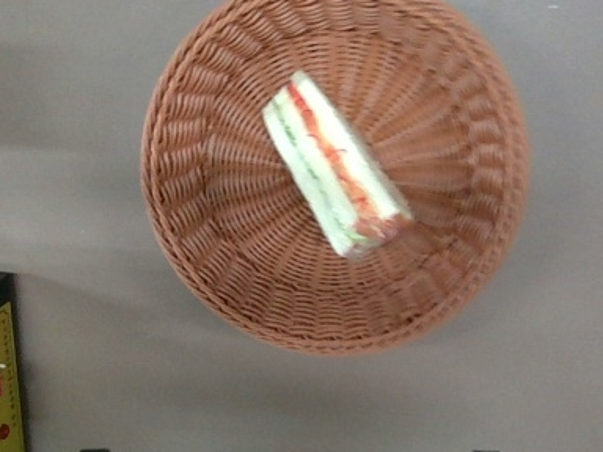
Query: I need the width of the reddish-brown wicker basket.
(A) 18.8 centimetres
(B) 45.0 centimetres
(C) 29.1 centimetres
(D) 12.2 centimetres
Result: (C) 29.1 centimetres
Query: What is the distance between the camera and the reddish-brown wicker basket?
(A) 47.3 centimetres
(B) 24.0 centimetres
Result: (A) 47.3 centimetres
